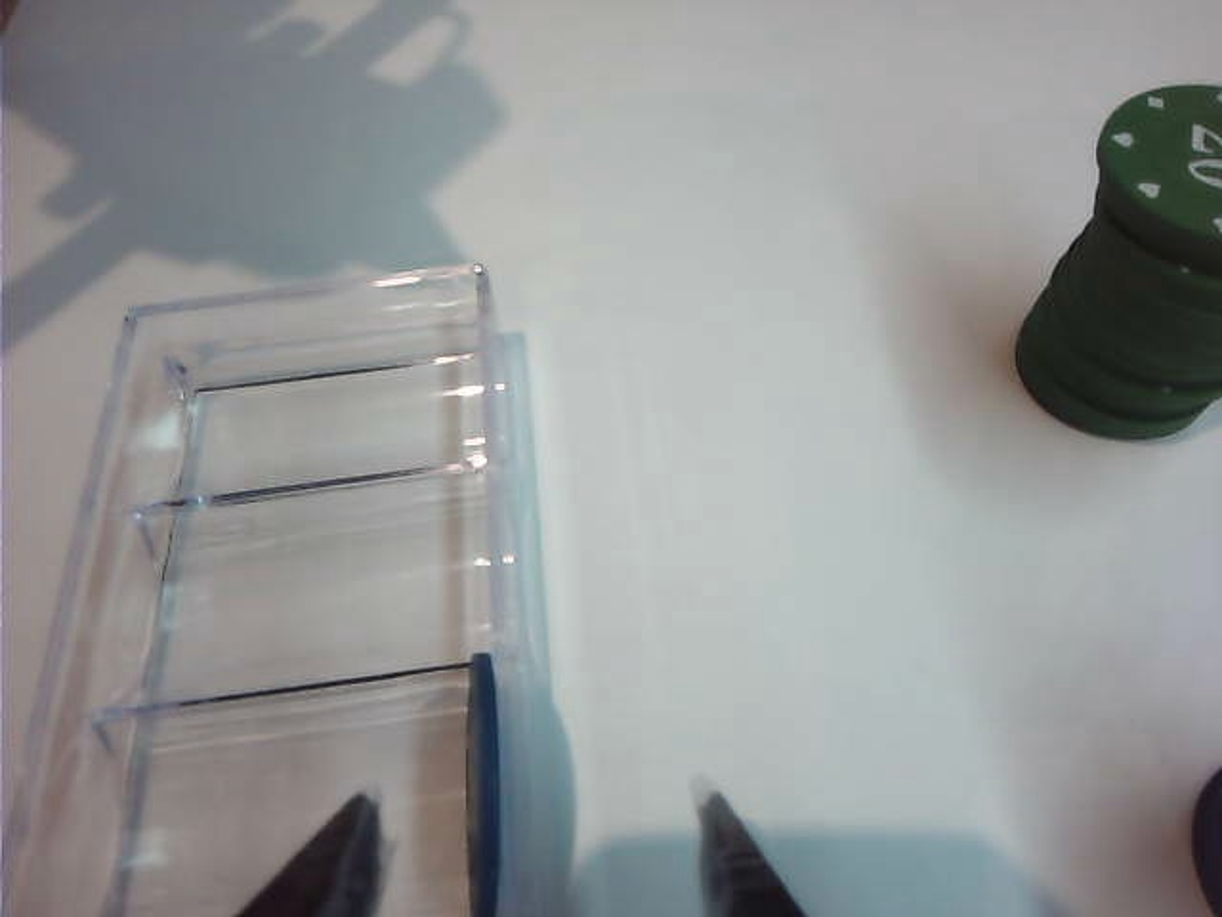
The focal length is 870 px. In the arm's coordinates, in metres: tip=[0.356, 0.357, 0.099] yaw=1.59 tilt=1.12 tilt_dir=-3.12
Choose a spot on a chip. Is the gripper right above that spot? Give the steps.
Chip: pixel (487, 805)
Where the gripper would land: (573, 864)
Offset right in the image ≈ -0.012 m
Offset up in the image ≈ 0.005 m
Image right, in the arm's axes = (cos(yaw), sin(yaw)) = (cos(1.59), sin(1.59)) = (-0.019, 1.000)
Image up, in the arm's axes = (-sin(yaw), cos(yaw)) = (-1.000, -0.019)
Move = offset right × image right + offset up × image up = -0.012 × (-0.019, 1.000) + 0.005 × (-1.000, -0.019) = (-0.005, -0.012) m
Target = tip + move = (0.356, 0.357) + (-0.005, -0.012) = (0.351, 0.345) m
Distance to move = √((-0.005)² + (-0.012)²) = 0.013 m
Lined up (within 0.02 m)? 0.013 < 0.02, so yes
